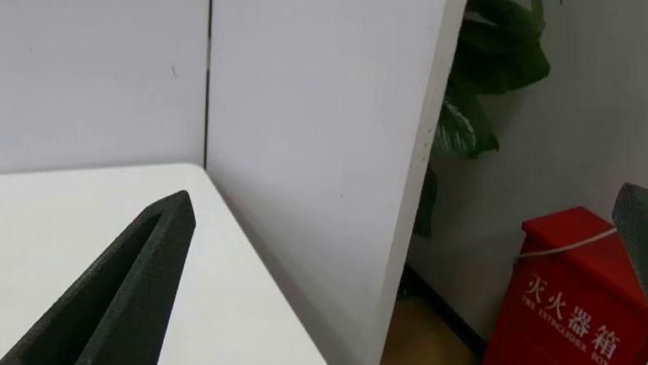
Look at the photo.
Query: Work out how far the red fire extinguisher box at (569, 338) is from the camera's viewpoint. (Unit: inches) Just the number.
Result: 40.5
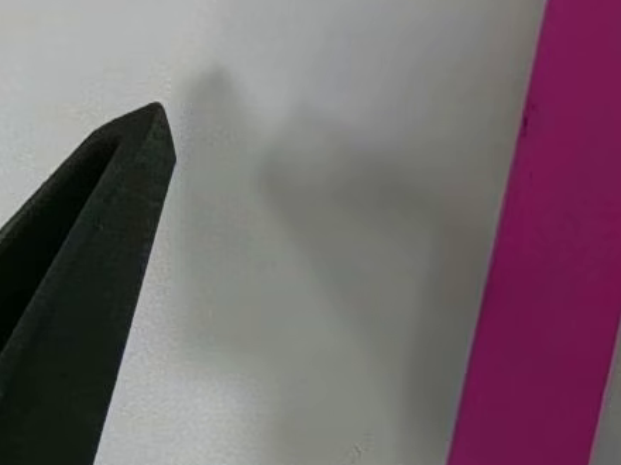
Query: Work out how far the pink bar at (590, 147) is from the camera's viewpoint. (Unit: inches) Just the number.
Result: 4.8
